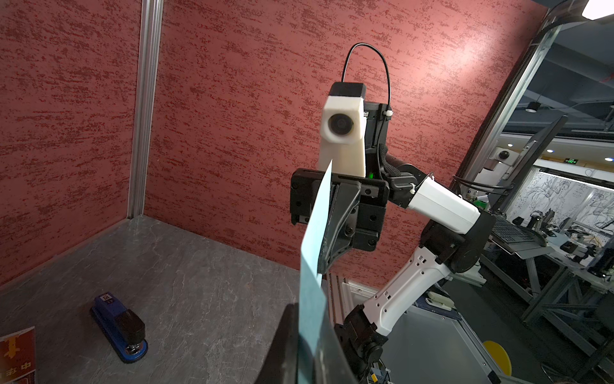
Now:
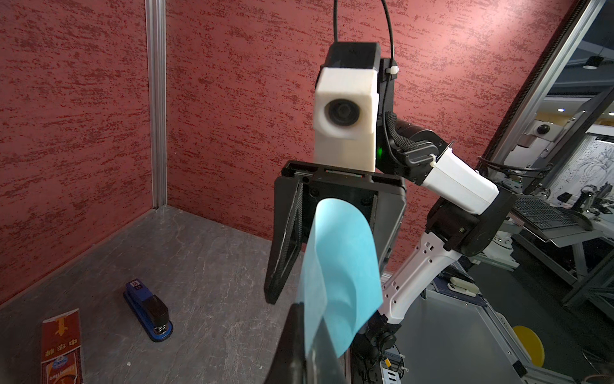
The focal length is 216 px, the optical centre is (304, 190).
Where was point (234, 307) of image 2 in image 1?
[217, 323]
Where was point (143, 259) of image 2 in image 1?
[115, 271]
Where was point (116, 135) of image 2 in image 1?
[96, 137]
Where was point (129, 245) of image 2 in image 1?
[99, 256]
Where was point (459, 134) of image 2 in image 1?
[434, 155]
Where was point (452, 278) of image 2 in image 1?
[429, 293]
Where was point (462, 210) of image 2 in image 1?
moved
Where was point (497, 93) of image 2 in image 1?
[465, 121]
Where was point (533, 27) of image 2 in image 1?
[492, 69]
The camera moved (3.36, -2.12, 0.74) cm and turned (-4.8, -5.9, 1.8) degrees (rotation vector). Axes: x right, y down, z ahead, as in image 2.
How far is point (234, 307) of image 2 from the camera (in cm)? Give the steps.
Match in image 1: (217, 323)
Lens distortion: small, but non-square pixels can throw off triangulation
Depth by eye ~ 55.5 cm
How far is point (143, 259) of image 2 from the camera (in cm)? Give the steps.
Match in image 1: (115, 271)
Lens distortion: small
With the camera's turn undone = (115, 271) rotated by (4.8, 5.9, -1.8) degrees = (157, 251)
Parallax in x = 157 - 143 = 14 px
Pixels from centre = 157 - 304 = -147 px
Depth = (focal length * move right - pixels from centre * move ahead) / parallax = (216 * 3.36 - (-147) * 0.74) / 14 = (725.76 - (-108.78)) / 14 = 834.54 / 14 = 59.6 cm
